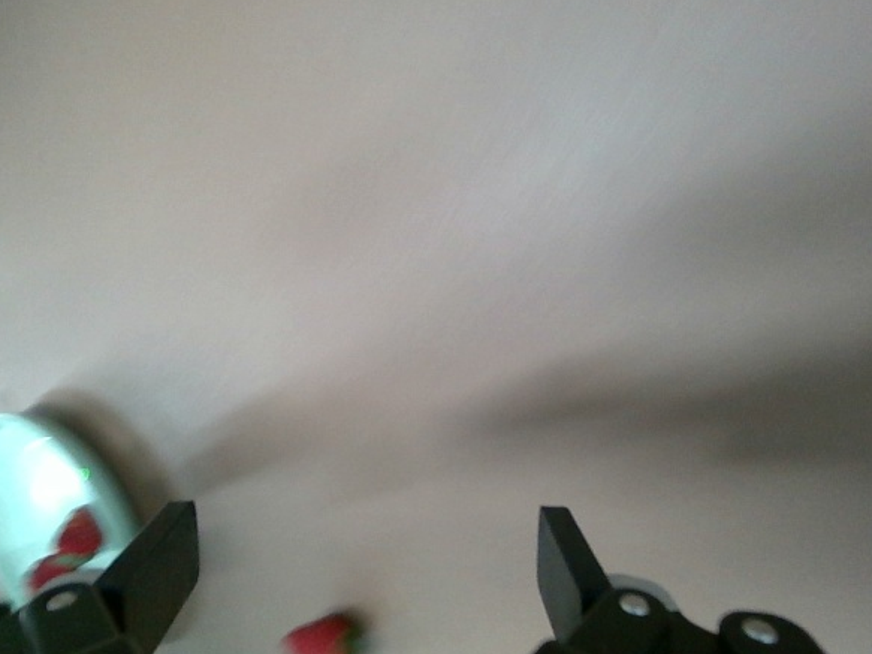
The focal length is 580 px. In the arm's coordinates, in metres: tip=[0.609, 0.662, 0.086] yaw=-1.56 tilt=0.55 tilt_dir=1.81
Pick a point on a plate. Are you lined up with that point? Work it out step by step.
Plate: pixel (18, 491)
Where the gripper would land: (502, 398)
Error right in the picture ~ -0.388 m
Error up in the picture ~ -0.145 m
Picture right, in the arm's axes = (cos(yaw), sin(yaw)) = (cos(-1.56), sin(-1.56)) = (0.011, -1.000)
Picture up, in the arm's axes = (-sin(yaw), cos(yaw)) = (1.000, 0.011)
Move = error right * picture right + error up * picture up = -0.388 * (0.011, -1.000) + (-0.145) * (1.000, 0.011) = (-0.149, 0.386) m
New position = tip + move = (0.609, 0.662) + (-0.149, 0.386) = (0.460, 1.048) m
Length of the move = sqrt((-0.149)**2 + 0.386**2) = 0.414 m
Lined up (within 0.02 m)? 0.414 >= 0.02, so no
